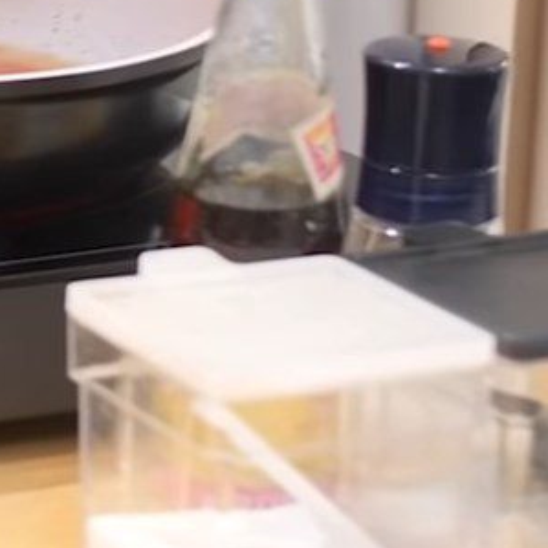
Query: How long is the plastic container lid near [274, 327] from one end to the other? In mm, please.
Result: Looks like 120 millimetres.
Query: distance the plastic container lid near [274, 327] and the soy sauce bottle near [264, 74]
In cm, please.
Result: Around 15.0 centimetres.
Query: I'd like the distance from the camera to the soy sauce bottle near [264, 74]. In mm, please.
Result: It's roughly 1314 millimetres from the lens.
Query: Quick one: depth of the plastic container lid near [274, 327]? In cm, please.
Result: Roughly 118.1 centimetres.
